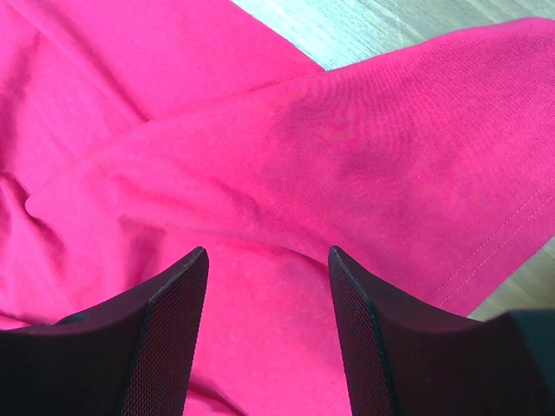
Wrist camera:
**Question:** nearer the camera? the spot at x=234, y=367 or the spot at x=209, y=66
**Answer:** The spot at x=209, y=66

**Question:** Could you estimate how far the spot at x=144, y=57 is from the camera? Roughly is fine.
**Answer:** Approx. 22 cm

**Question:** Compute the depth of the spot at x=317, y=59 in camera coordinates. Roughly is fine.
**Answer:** Approx. 19 cm

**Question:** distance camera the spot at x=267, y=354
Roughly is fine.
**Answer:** Approx. 24 cm

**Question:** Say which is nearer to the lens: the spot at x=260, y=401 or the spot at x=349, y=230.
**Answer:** The spot at x=349, y=230

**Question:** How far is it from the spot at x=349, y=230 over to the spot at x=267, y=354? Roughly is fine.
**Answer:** Approx. 11 cm

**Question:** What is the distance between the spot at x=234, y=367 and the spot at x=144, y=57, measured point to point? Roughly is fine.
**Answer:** Approx. 23 cm

